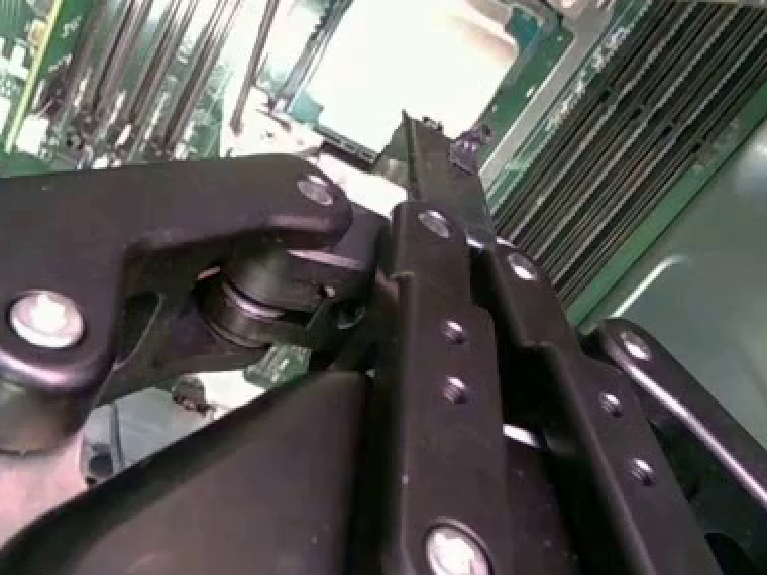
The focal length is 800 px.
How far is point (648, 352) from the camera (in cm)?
11.6
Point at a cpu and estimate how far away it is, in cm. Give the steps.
Pixel: (416, 47)
Edge pixels: (341, 22), (486, 106)
Span in the image = sqrt((486 - 341)**2 + (106 - 22)**2) = 168 px
True span ~ 4.2 cm
Distance = focal length * true span / span in the image = 800 * 4.2 / 168 = 20.0 cm
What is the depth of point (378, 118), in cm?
20.6
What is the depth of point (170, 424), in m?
0.29
